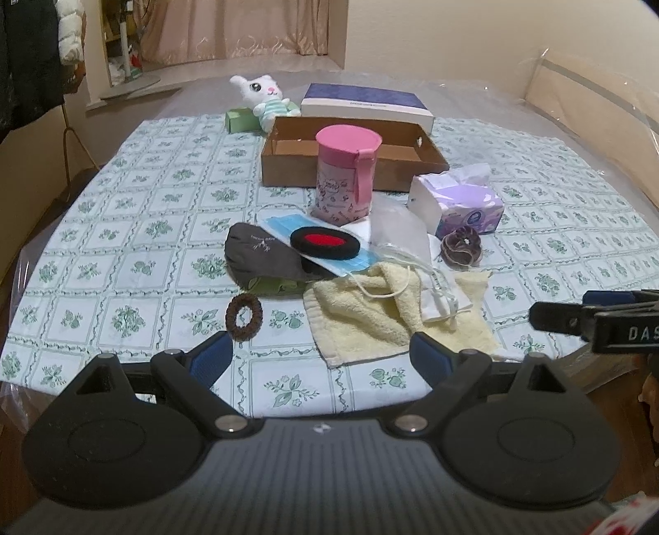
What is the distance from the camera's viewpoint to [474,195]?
1.418ft

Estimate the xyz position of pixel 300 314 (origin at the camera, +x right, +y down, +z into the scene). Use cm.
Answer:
(-2.5, 6.2, 35.2)

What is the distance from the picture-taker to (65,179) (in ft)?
4.229

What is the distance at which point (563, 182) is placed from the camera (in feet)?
2.170

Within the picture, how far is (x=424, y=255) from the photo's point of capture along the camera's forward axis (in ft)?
1.150

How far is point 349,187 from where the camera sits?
416 millimetres

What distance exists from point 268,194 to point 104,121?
5.048ft

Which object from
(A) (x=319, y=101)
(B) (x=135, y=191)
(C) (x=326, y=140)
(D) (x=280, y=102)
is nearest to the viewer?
(C) (x=326, y=140)

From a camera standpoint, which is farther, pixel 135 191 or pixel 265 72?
pixel 265 72

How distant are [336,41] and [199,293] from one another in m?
1.787

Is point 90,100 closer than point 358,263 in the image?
No

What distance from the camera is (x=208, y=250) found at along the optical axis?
414 mm

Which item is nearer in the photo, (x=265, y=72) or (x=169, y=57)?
(x=265, y=72)

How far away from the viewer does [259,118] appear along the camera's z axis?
2.253ft

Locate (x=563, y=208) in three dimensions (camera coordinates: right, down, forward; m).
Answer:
(0.571, -0.124, 0.551)

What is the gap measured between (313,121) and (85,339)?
2.005ft

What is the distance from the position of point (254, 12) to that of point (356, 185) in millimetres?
2097

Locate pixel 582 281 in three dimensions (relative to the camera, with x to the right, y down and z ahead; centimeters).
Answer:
(46.1, 3.7, 39.6)

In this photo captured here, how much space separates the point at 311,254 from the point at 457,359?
0.902ft

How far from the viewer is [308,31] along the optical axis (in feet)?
5.624

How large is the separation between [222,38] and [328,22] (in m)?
0.757

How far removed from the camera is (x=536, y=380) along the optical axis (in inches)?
2.86

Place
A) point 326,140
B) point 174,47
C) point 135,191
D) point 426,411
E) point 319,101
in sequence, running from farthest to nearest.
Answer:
point 174,47 > point 319,101 > point 135,191 > point 326,140 > point 426,411
